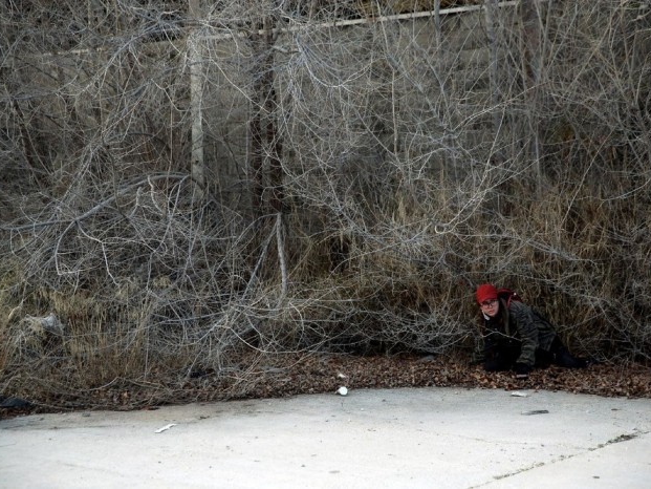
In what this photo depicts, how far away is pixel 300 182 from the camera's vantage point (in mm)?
20252

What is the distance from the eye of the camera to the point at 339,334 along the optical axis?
1892 centimetres

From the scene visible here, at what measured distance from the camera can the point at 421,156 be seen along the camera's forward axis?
18.7 m

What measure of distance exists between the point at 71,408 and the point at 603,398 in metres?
4.08

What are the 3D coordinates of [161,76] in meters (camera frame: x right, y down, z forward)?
(-1.58, -1.63, 19.81)

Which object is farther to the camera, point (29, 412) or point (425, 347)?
point (425, 347)

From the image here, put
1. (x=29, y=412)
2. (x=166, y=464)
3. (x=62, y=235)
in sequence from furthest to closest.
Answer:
1. (x=62, y=235)
2. (x=29, y=412)
3. (x=166, y=464)

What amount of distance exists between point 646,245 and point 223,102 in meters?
5.35

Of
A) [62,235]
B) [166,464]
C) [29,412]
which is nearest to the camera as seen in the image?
[166,464]

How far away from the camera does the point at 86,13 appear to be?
2240 cm

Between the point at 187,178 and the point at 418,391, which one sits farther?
the point at 187,178

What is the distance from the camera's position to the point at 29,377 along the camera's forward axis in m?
16.0

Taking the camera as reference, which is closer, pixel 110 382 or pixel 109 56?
pixel 110 382

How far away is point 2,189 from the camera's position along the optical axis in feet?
71.8

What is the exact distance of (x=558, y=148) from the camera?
2014cm

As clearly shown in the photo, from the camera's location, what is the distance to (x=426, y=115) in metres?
20.6

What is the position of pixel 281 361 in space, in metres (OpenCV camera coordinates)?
(-0.39, 1.03, 18.10)

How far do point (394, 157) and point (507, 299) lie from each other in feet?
9.21

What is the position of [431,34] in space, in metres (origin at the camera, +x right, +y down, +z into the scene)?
(1.14, -2.27, 22.09)

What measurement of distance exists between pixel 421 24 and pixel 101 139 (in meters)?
4.53

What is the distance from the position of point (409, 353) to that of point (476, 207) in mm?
2022

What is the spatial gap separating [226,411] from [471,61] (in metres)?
7.44

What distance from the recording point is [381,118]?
2042 cm
